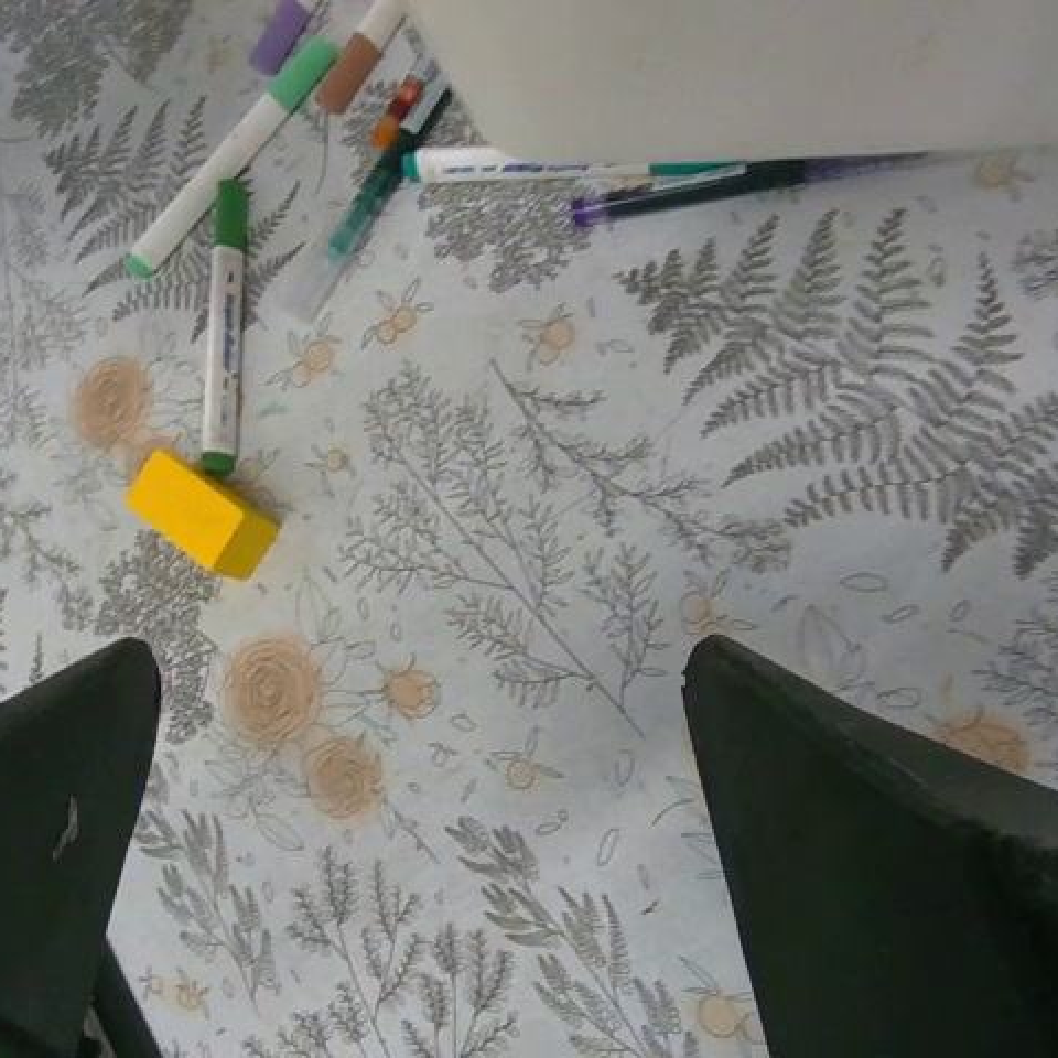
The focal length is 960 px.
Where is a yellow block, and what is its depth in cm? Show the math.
Pixel: (199, 516)
Endpoints: (140, 474), (260, 559)
Size in pixels = √((260 − 140)² + (559 − 474)²) = 147 px
Physical size ≈ 5.6 cm
Depth = focal length × physical size / size in pixels = 960 × 5.6 / 147 = 36.6 cm
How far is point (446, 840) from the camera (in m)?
0.314
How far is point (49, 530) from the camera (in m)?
0.402
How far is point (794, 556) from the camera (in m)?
0.291
